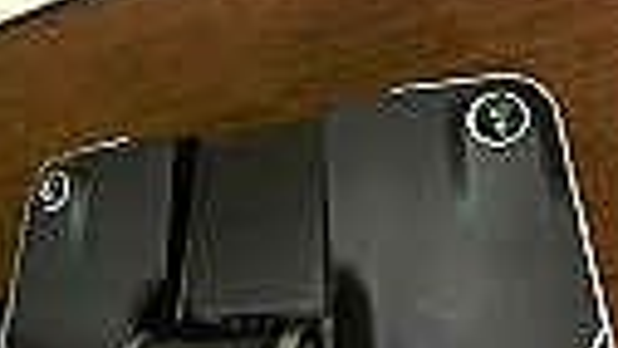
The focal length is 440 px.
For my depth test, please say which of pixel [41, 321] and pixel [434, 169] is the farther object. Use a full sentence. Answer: Between pixel [41, 321] and pixel [434, 169], the object deeper in the scene is pixel [41, 321].
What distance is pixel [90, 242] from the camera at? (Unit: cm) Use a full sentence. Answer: Relative to the camera, pixel [90, 242] sits at a depth of 54.0 centimeters.
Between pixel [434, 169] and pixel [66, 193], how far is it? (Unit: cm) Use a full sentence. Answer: The 3D distance between pixel [66, 193] and pixel [434, 169] comes to 45.0 centimeters.
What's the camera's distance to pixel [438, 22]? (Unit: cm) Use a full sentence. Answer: In camera coordinates, pixel [438, 22] has a depth of 69.0 centimeters.
